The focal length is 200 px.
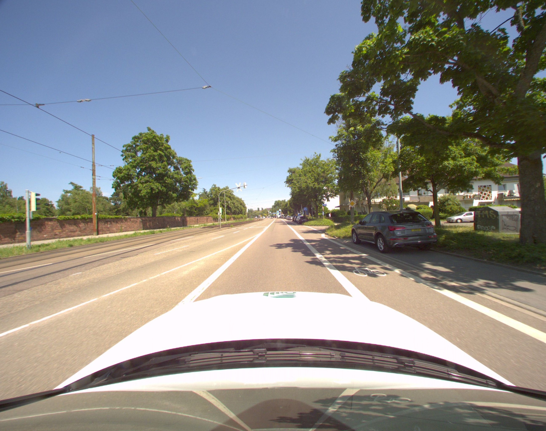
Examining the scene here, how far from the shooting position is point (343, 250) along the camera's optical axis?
9.07 m

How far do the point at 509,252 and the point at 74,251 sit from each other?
1894 centimetres

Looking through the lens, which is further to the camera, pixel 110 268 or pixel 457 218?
pixel 457 218

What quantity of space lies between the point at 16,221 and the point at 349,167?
2643cm

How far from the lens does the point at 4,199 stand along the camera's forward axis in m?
70.4

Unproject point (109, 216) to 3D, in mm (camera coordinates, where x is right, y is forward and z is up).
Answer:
(-20125, 24550, -247)

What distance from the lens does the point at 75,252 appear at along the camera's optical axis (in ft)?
37.3

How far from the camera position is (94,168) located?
22.0 metres

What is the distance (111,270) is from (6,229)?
17.4 meters

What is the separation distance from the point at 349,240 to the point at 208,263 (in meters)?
8.86

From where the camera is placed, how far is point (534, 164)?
564 cm

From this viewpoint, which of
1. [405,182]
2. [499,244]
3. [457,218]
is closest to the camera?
[499,244]

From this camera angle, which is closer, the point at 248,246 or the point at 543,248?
the point at 543,248

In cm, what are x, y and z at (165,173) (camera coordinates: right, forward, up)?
(-1672, 3067, 606)

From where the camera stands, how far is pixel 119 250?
1124 centimetres

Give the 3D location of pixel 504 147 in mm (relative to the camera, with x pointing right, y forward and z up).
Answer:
(6184, 5543, 1788)

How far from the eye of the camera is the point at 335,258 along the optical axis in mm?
7281

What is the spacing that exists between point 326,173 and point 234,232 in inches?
714

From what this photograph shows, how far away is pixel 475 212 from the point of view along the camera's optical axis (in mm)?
13946

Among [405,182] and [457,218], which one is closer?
[405,182]

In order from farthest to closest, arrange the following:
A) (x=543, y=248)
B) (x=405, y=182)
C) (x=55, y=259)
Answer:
(x=405, y=182), (x=55, y=259), (x=543, y=248)

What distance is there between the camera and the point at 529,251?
527cm

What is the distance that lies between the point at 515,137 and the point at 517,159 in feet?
2.57
